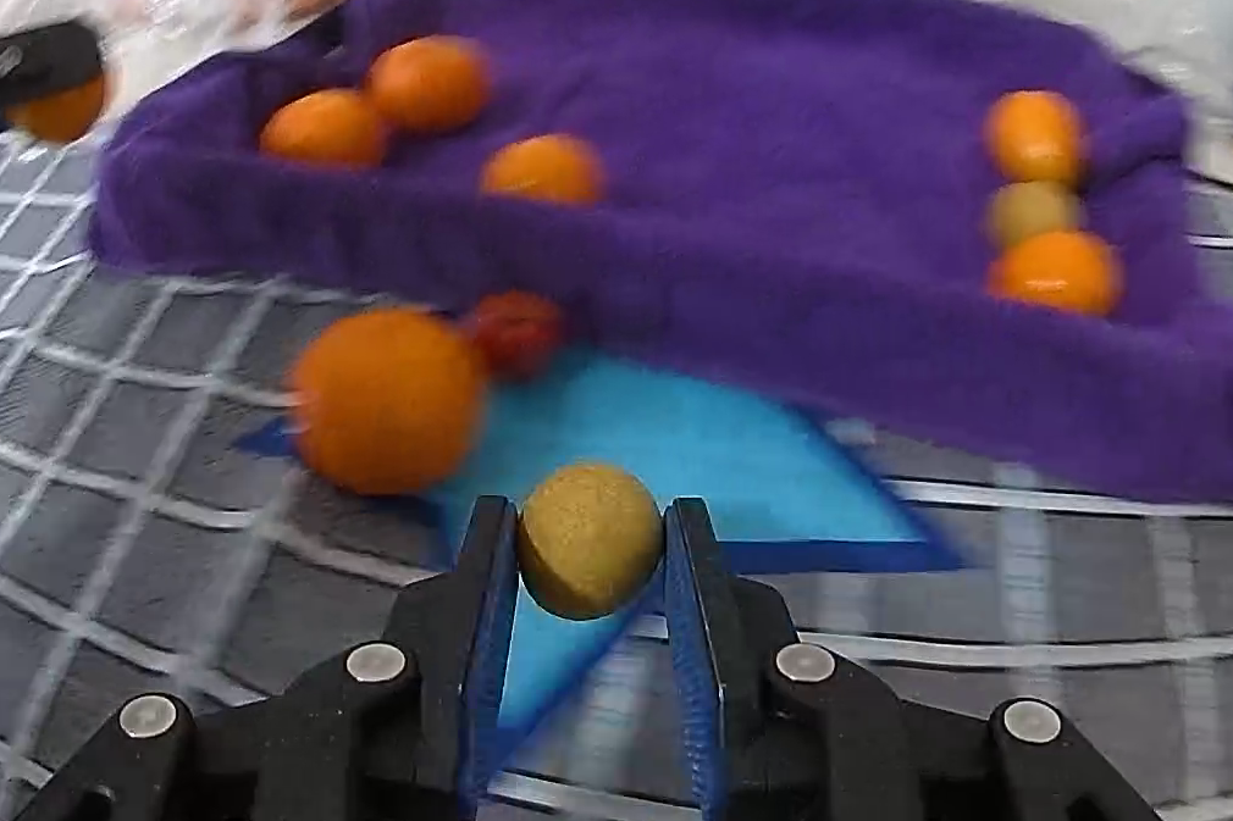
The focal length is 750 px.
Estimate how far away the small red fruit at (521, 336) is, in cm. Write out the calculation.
Physical size ~ 2.1 cm
Edges: (493, 295), (542, 366)
Size in pixels = sqrt((542 - 493)**2 + (366 - 295)**2) = 86 px
Depth = focal length * physical size / size in pixels = 750 * 2.1 / 86 = 18.3 cm
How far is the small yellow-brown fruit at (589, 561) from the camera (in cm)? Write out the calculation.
Physical size ~ 2.4 cm
Edges: (589, 461), (589, 619)
Size in pixels = 619 - 461 = 158 px
Depth = focal length * physical size / size in pixels = 750 * 2.4 / 158 = 11.4 cm
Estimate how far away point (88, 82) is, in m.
0.154
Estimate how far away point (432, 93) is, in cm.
25.0
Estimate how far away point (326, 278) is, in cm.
21.4
